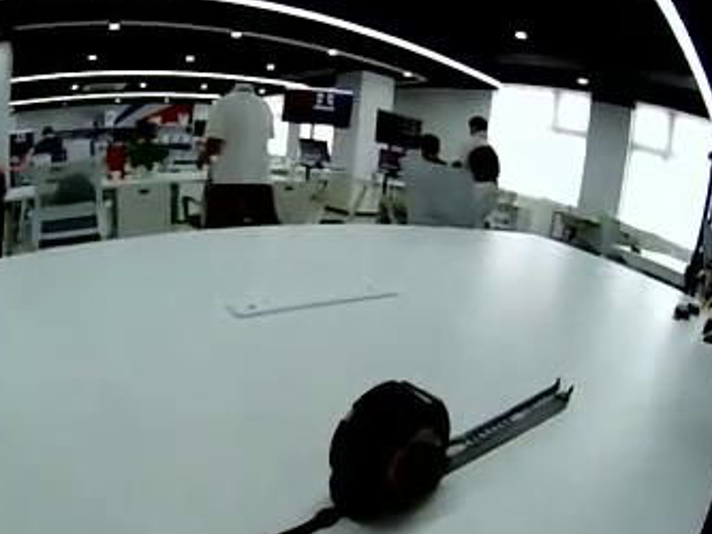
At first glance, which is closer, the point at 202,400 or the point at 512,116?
the point at 202,400

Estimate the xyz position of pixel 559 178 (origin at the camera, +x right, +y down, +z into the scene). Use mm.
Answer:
(2793, -1350, 5808)

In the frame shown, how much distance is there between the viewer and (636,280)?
4.110ft

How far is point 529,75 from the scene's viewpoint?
5.85 m

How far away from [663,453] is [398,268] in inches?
24.37

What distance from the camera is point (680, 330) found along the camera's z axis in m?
0.83

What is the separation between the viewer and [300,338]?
0.54 meters

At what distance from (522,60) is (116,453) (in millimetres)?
6337

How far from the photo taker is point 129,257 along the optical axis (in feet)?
2.77

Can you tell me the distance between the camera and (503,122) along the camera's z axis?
6458 millimetres

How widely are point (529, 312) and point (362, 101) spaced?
665.5cm

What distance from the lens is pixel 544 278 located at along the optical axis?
101.4cm

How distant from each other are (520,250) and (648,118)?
5.10 m

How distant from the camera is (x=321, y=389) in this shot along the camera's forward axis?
0.42 metres

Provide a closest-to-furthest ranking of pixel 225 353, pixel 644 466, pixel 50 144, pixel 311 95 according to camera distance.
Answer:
pixel 644 466, pixel 225 353, pixel 50 144, pixel 311 95

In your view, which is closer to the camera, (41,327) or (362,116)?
(41,327)

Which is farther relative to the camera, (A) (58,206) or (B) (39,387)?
(A) (58,206)

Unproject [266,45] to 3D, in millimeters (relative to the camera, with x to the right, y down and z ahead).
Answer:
(-1248, -3415, 6200)

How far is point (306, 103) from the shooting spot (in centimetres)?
539.8

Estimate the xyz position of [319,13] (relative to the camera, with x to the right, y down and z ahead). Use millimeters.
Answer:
(-343, -2937, 4600)

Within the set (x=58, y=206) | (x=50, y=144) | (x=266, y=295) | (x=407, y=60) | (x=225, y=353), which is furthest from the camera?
(x=407, y=60)

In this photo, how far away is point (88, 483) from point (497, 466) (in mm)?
322

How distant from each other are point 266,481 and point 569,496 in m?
0.24
